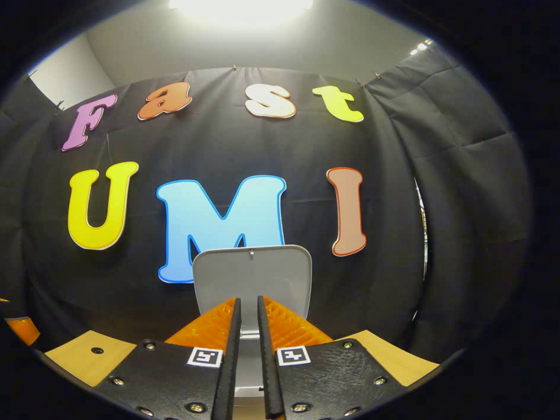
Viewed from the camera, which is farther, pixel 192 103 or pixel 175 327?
pixel 192 103

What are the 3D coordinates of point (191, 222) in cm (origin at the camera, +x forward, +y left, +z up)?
(45.3, 22.9, -3.7)

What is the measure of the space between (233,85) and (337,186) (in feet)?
2.107

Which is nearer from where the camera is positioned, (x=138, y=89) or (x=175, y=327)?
(x=175, y=327)

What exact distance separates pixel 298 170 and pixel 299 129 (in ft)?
0.645

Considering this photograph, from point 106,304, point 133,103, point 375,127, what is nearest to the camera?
point 106,304

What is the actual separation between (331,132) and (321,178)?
0.805ft

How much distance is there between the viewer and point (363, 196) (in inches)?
24.73

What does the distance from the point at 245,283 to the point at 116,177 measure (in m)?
0.536

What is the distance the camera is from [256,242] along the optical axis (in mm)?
484

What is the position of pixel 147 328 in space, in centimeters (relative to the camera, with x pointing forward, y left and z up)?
(38.2, 40.8, -44.4)

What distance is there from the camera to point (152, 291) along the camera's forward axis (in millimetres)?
403

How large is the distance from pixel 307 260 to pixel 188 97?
0.774 meters

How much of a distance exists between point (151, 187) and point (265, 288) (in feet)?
1.465

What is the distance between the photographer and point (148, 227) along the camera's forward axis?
42.9cm

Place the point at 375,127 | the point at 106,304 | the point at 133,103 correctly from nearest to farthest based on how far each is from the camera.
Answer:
the point at 106,304, the point at 133,103, the point at 375,127

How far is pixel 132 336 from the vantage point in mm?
362

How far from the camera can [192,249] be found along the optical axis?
17.36 inches

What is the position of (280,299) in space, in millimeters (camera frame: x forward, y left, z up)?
(287, -7, -170)

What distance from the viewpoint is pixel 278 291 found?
0.288 m

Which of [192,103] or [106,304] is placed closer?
[106,304]

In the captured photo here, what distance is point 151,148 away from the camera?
1.569ft

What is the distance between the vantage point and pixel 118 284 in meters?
0.371
